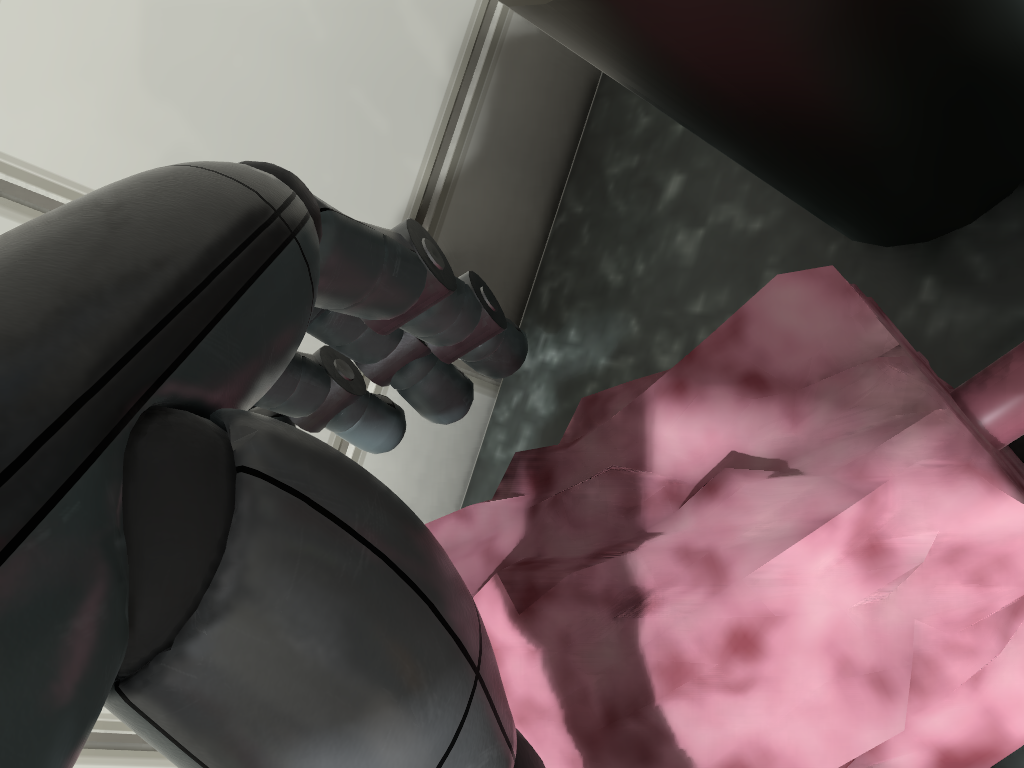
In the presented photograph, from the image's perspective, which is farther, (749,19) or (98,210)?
(749,19)

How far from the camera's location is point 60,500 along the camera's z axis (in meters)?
0.073

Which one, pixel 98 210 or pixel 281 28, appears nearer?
pixel 98 210

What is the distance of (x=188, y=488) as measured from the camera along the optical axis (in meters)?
0.084

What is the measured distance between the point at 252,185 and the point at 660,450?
0.324 feet

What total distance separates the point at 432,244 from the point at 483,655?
4.51 inches

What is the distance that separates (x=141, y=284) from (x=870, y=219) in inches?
7.66

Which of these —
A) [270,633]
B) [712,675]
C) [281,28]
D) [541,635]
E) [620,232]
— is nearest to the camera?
[270,633]

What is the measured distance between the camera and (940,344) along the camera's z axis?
0.761ft

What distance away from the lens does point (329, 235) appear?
5.99 inches

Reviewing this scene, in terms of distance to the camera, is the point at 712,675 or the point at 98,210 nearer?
the point at 98,210

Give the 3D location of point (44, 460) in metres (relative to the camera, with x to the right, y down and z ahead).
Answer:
(-0.037, 0.006, 0.073)

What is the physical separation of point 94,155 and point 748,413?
0.662 feet

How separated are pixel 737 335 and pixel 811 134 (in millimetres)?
54

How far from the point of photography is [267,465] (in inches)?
3.50

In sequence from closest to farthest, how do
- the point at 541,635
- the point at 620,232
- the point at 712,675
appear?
the point at 712,675, the point at 541,635, the point at 620,232

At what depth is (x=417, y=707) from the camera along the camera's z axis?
9.4 centimetres

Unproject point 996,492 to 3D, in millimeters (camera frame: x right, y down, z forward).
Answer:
(79, 18, 150)

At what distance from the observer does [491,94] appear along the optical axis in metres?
0.345

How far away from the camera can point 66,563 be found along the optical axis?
71 millimetres

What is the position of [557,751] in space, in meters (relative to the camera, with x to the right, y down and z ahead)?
(0.009, 0.069, 0.173)

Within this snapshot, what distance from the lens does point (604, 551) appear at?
17.4 cm
